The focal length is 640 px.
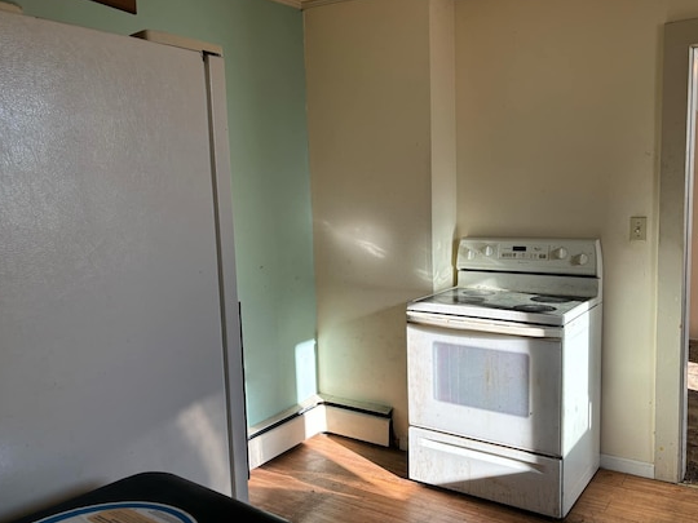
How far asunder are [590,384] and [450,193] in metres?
1.11

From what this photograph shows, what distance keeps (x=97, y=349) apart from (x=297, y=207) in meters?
2.37

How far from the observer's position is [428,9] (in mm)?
2921

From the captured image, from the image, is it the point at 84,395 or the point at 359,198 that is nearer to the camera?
the point at 84,395

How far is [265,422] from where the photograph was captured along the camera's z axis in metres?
3.15

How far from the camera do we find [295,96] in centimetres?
327

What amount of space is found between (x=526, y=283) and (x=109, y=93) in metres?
2.35

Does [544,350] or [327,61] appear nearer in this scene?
[544,350]

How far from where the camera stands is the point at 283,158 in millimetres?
3213

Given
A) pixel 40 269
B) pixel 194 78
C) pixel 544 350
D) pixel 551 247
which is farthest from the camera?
pixel 551 247

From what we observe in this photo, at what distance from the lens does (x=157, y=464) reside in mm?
1092

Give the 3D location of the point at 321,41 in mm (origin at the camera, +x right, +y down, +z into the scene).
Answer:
(-137, -1097, 3255)

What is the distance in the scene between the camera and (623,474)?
2881 mm

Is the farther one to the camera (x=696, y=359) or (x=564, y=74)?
(x=696, y=359)

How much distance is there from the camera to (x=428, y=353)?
9.02ft

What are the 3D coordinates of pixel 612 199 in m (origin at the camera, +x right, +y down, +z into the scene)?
(1.15, -0.27, 2.79)

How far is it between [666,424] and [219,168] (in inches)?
96.2

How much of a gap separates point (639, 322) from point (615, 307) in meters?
0.11

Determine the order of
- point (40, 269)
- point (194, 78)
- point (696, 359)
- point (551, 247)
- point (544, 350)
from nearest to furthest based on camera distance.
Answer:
1. point (40, 269)
2. point (194, 78)
3. point (544, 350)
4. point (551, 247)
5. point (696, 359)

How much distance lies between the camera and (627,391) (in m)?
2.85

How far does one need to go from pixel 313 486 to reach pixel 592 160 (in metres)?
1.92

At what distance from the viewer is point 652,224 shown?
107 inches

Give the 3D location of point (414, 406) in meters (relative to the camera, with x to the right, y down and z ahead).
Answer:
(0.29, 0.64, 2.84)
